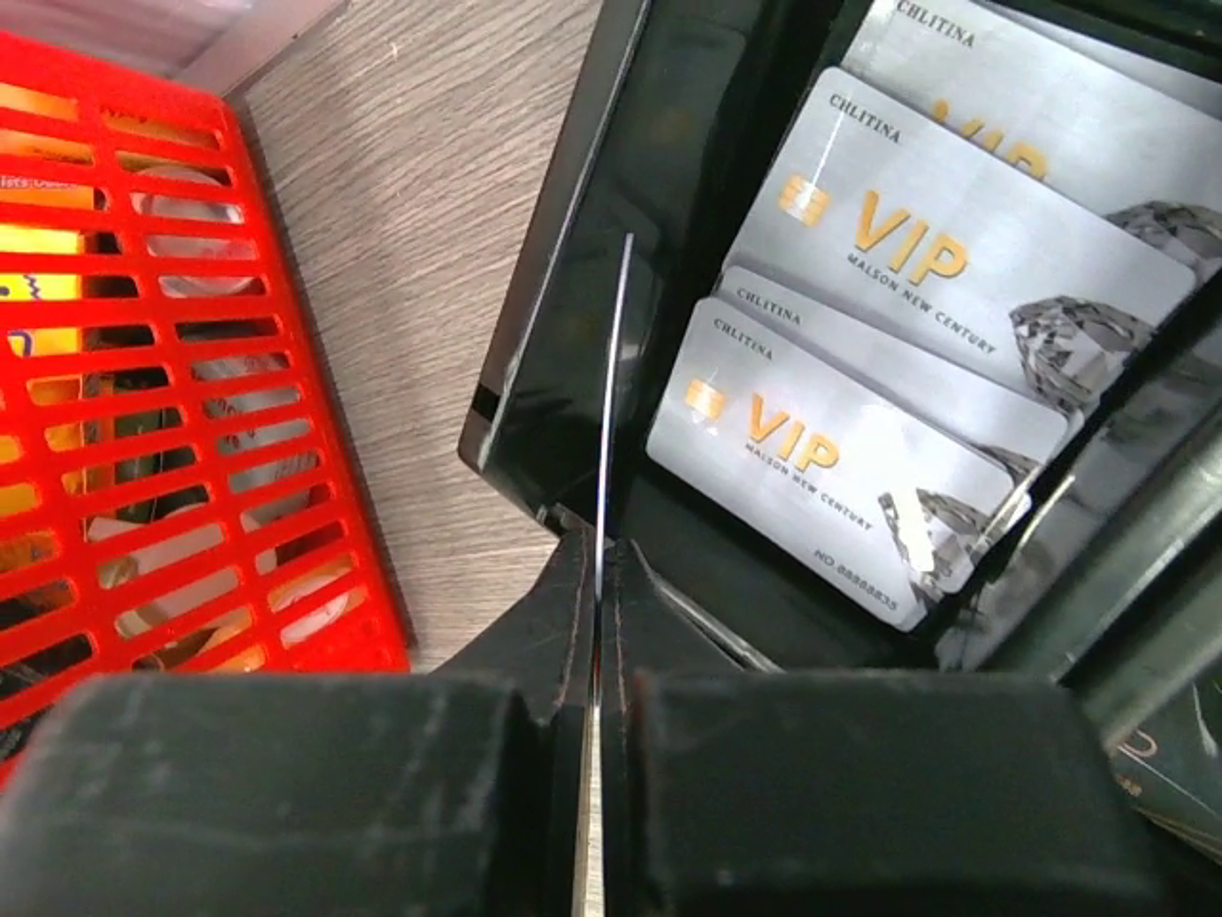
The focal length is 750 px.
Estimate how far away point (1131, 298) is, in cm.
14.5
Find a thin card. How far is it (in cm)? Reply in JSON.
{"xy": [1127, 151], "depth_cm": 14.0}
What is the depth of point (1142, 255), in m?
0.143
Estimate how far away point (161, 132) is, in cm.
26.9
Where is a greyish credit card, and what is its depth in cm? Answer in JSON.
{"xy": [884, 505], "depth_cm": 18.3}
